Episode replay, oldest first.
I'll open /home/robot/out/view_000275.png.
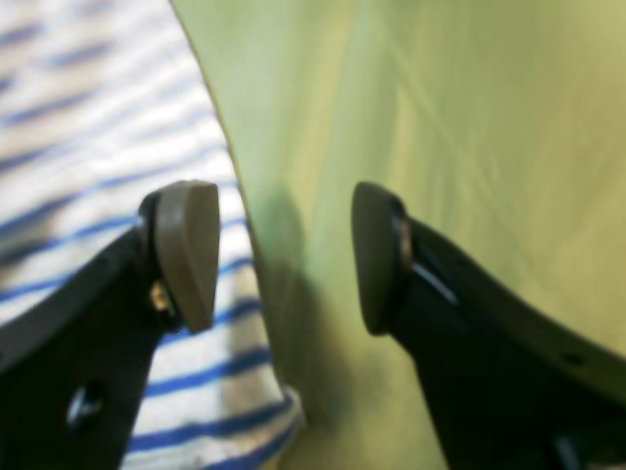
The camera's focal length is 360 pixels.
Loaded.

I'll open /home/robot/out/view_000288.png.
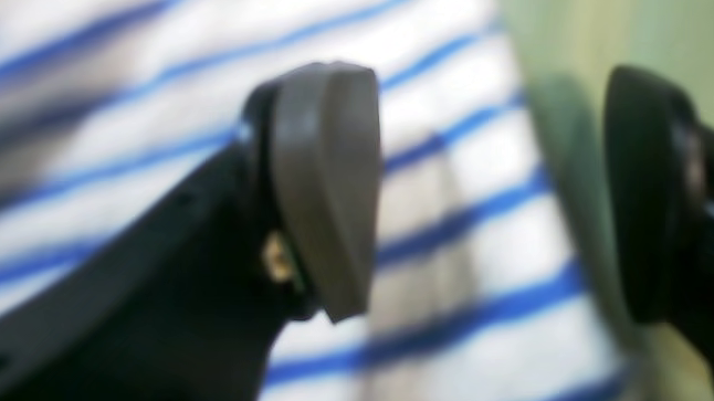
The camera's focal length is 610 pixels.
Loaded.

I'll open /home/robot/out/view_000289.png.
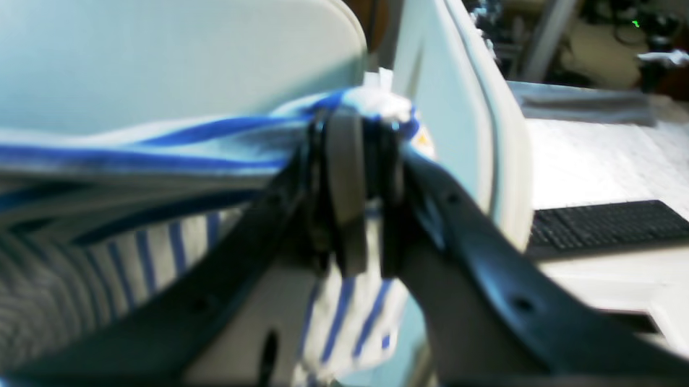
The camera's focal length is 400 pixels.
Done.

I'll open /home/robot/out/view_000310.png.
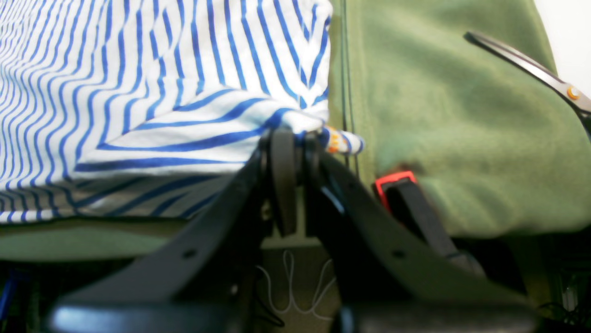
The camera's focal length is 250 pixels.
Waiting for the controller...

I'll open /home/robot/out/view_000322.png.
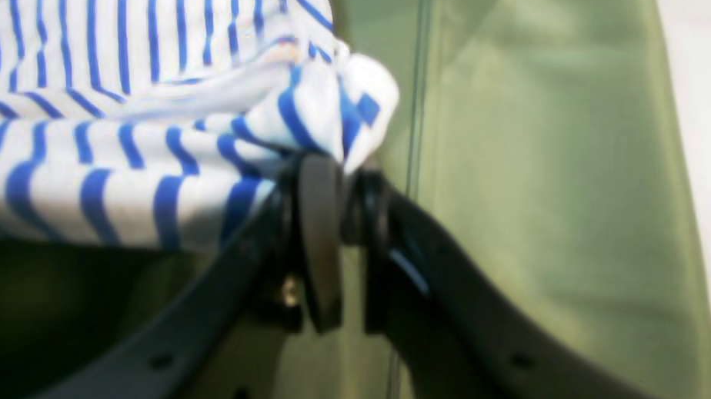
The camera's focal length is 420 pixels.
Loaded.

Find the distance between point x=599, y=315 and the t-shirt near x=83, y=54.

33.4 centimetres

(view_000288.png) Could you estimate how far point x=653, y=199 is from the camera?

8.0 centimetres

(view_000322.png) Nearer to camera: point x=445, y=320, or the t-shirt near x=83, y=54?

point x=445, y=320

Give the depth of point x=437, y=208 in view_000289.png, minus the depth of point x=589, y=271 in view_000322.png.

-16.5 centimetres

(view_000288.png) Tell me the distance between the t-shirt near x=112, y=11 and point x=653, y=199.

13.3 centimetres

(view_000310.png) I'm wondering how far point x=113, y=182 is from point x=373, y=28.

24.7 centimetres

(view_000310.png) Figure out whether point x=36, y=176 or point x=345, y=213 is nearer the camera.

point x=345, y=213

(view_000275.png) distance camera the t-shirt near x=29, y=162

15.4 centimetres

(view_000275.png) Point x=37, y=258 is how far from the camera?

14.5 centimetres

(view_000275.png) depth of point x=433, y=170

15.9 centimetres

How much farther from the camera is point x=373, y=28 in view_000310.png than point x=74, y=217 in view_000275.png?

8.5 centimetres

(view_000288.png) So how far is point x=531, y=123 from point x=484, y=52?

1.9 centimetres

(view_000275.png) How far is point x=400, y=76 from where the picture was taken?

16.9 centimetres

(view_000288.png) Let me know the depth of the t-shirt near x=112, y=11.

15.7 centimetres

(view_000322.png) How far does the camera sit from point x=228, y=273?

7.8 centimetres

